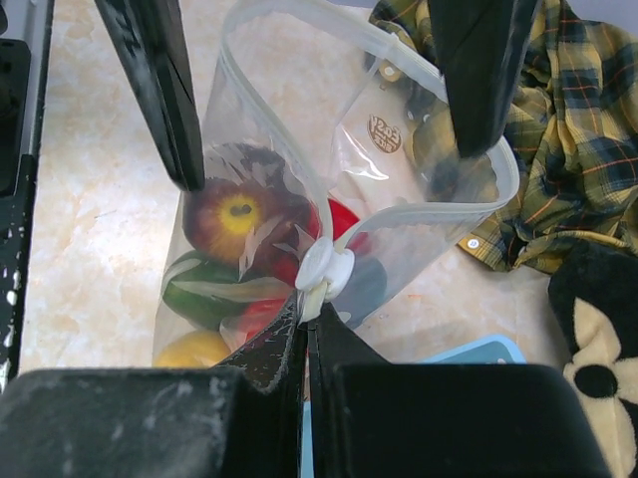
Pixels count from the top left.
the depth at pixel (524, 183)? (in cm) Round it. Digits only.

48

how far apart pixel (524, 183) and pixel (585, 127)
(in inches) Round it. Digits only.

4

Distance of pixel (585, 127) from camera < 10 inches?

No

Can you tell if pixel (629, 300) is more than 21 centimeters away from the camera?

Yes

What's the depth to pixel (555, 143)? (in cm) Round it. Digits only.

49

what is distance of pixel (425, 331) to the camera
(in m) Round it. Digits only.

0.39

